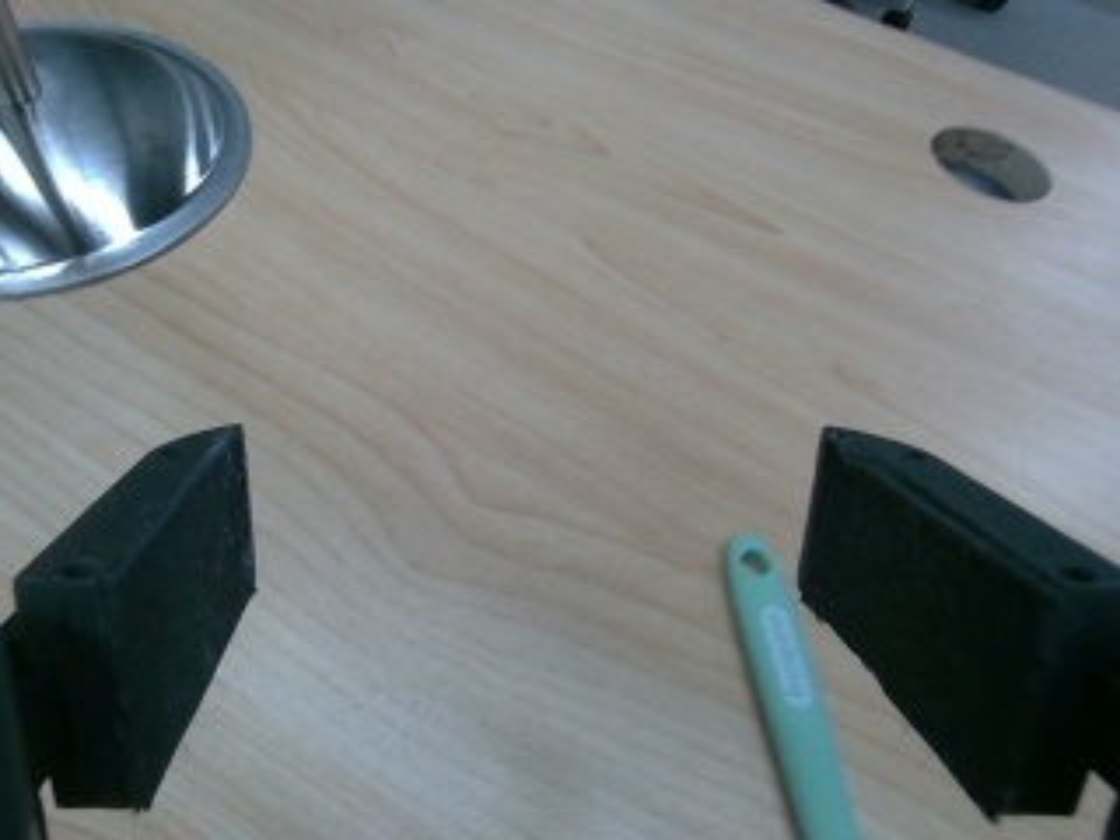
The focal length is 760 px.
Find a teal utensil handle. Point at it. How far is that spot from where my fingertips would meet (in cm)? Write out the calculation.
Where the fingertips would meet: at (520, 464), depth ≈ 11.2 cm
Teal utensil handle: at (785, 673), depth ≈ 17.7 cm
Forward = object depth − fingertip depth = 17.7 − 11.2 = 6.5 cm
Right of the fingertips ≈ 6.7 cm
Down from the fingertips ≈ 5.3 cm
Distance = √(forward² + right² + down²) = √(6.5² + 6.7² + 5.3²) = 10.7 cm
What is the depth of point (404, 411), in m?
0.217
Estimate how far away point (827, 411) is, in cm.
23.3
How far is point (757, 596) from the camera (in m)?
0.188
